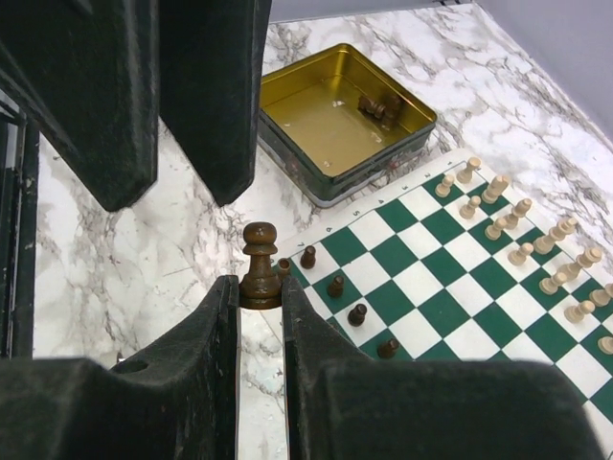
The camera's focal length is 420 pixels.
[INFO] the green-and-white checked board @ (390, 299) distance from the tin @ (329, 125): 9.5 inches
[INFO] spatial distance the surface at (554, 349) to the surface at (3, 292): 20.8 inches
[INFO] the surface at (79, 160) observed depth: 3.2 inches
[INFO] lens-to-surface at (519, 313) distance: 16.7 inches
[INFO] the tin @ (329, 125) depth: 21.0 inches
[INFO] camera range to the green-and-white checked board @ (390, 299): 16.4 inches
[INFO] the surface at (455, 27) depth from viewpoint: 27.2 inches
[INFO] shallower of the surface at (554, 349) and the surface at (69, 136): the surface at (69, 136)
